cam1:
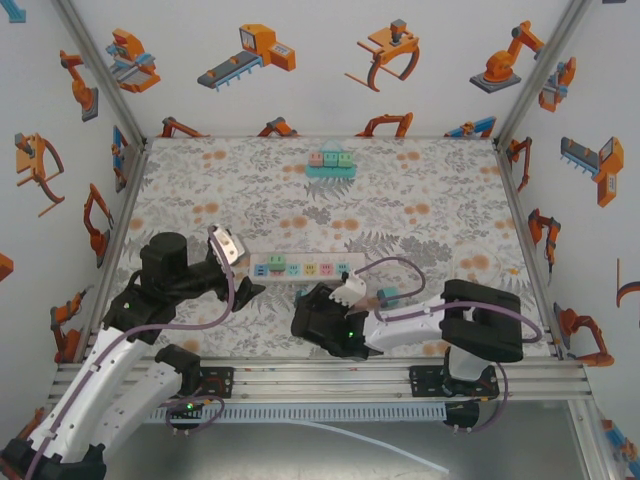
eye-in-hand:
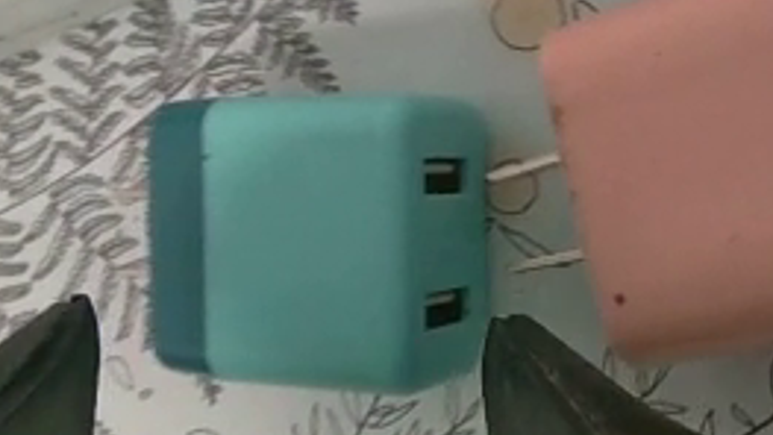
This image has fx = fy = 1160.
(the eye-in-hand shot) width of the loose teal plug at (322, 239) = 0.049 m
